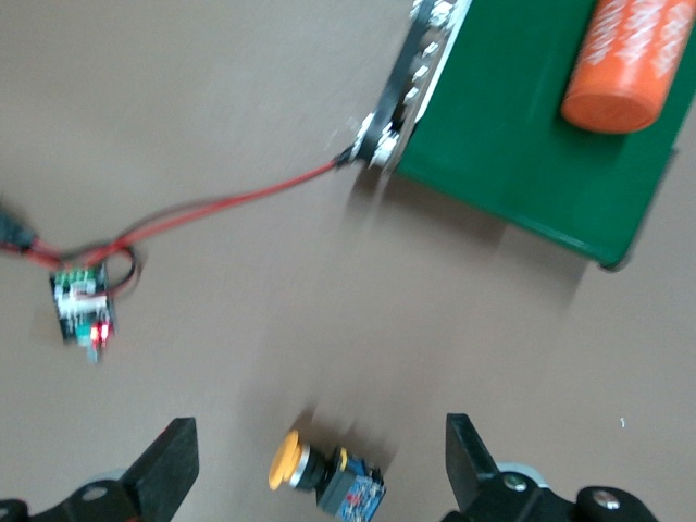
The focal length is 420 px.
<question>Which side should I shove the orange cylinder at pixel x=636, y=38 from, right or left, so it slides out of the frame across the closer side edge?</question>
<answer>Left</answer>
<question>Pushing the small circuit board at pixel x=83, y=301 from its right side in the image, would it travel toward the edge or the middle of the photo?</question>
<answer>The edge</answer>
